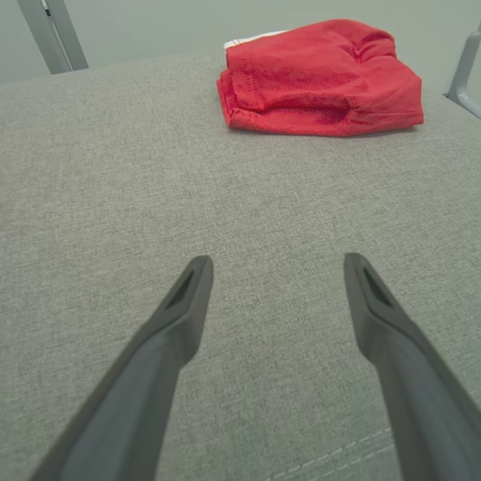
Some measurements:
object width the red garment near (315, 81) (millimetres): 161
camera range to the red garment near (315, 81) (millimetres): 261
